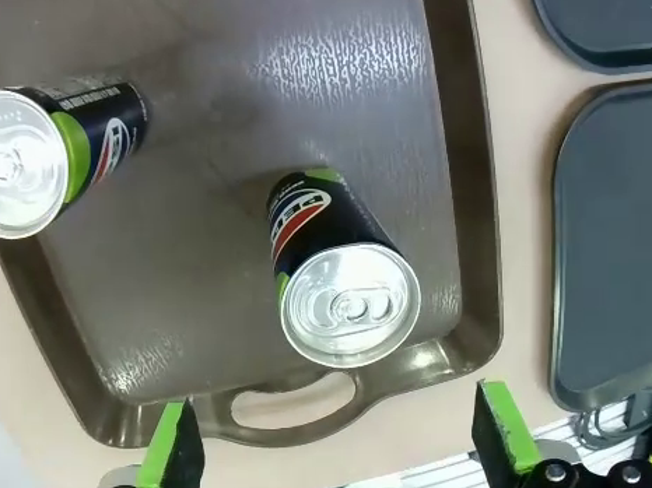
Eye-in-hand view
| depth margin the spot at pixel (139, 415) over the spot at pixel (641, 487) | 9.7 inches |
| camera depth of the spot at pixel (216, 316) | 12.3 inches |
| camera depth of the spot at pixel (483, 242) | 11.9 inches |
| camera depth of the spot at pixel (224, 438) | 12.7 inches |
